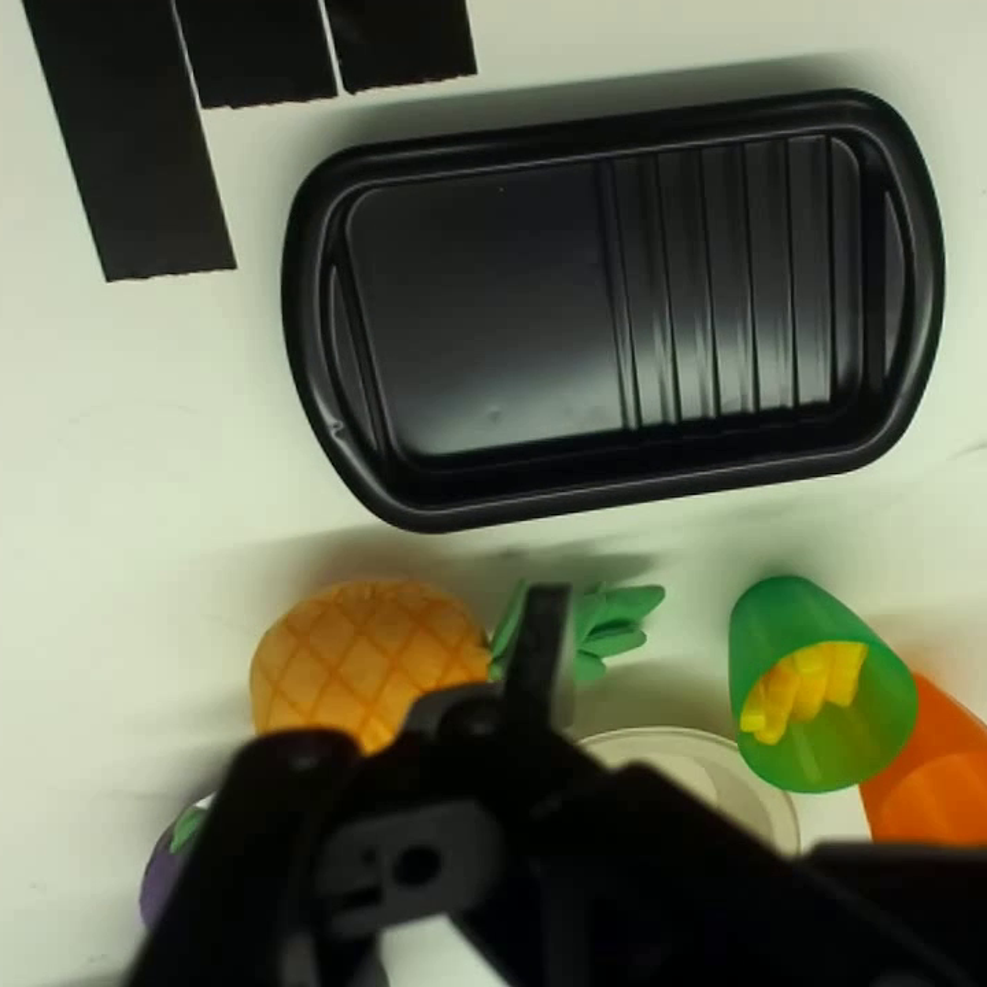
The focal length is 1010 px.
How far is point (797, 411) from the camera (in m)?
0.444
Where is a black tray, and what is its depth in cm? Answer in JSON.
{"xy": [617, 299], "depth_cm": 41.8}
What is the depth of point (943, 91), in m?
0.402
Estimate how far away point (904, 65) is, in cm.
39.7
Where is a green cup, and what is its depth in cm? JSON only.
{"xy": [842, 745], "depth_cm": 44.4}
